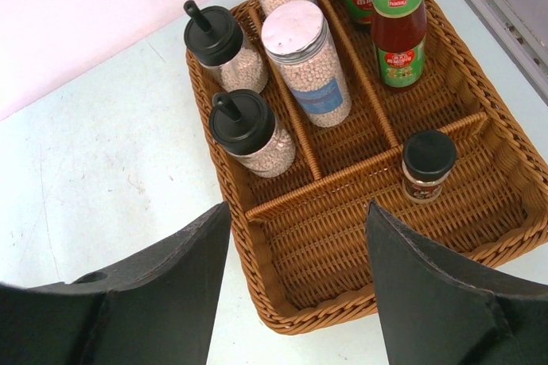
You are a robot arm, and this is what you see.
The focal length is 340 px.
I'm about to grab the black cap at (429, 150). How wide is it?
A: 18 mm
B: 59 mm
C: 40 mm
D: 27 mm
C
Could you figure out which of the brown wicker tray and the black cap at (429, 150) is farther away?
A: the black cap
B: the brown wicker tray
B
